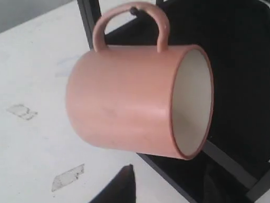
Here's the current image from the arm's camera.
Lateral shift needed to align the end effector with the rack hook at [135, 9] (millimeters)?
Answer:
Left 21 millimetres.
How far away does the rack hook at [135, 9] sit from the point where this was shot (millimeters)?
Answer:
About 159 millimetres.
Which vertical way does the arm shift, in its camera's picture, to aim straight at the rack hook at [135, 9]?
Answer:
Up.
